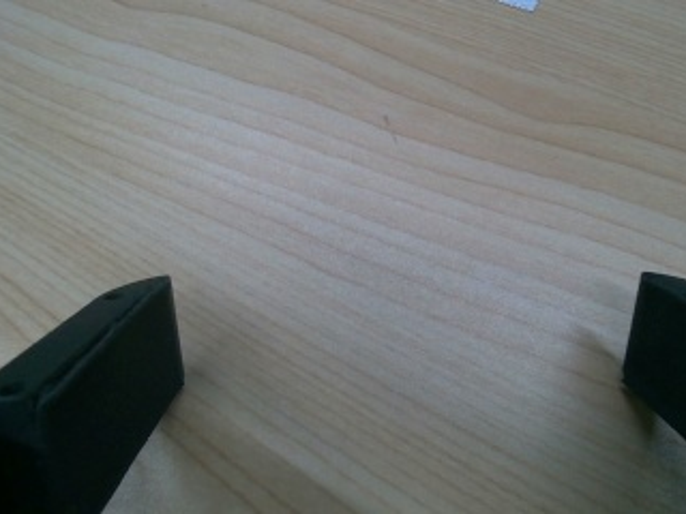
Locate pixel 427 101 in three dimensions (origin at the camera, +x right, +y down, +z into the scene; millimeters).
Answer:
(23, -43, 127)

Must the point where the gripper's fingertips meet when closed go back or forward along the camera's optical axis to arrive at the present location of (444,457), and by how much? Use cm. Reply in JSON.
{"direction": "back", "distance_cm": 2.4}

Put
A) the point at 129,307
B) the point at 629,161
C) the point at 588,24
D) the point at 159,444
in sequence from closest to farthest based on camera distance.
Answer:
the point at 129,307 → the point at 159,444 → the point at 629,161 → the point at 588,24

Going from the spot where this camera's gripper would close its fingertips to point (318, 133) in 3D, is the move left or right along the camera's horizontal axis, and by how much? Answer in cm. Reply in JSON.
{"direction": "left", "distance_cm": 2.0}

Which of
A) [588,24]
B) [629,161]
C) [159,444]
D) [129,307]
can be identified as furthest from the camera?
[588,24]

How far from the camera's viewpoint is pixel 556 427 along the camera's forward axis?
89mm

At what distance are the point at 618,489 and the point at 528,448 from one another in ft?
0.057

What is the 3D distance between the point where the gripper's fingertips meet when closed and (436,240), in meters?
0.013

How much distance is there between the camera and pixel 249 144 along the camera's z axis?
0.401 ft

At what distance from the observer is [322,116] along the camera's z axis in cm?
12.6

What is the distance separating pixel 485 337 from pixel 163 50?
12.2 centimetres

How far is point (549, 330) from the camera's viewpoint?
0.098 meters

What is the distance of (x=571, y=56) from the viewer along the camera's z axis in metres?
0.134

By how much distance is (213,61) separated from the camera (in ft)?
0.449

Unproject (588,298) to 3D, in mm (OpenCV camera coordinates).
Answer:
(54, 9, 100)

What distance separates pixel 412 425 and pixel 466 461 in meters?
0.012

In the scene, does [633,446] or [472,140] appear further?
[472,140]

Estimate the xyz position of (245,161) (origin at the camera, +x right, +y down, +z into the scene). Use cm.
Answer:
(-2.5, -2.4, 12.0)

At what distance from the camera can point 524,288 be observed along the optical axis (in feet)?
0.335

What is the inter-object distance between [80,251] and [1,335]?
23mm

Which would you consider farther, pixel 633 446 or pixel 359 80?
pixel 359 80

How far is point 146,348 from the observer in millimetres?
69

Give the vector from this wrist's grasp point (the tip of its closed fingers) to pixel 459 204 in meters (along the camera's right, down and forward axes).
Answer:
(0.015, -0.019, 0.000)

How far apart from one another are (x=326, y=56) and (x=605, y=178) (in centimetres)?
8.4

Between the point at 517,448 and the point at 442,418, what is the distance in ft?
0.049

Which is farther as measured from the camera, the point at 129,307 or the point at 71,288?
the point at 71,288

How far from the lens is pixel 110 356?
0.060 meters
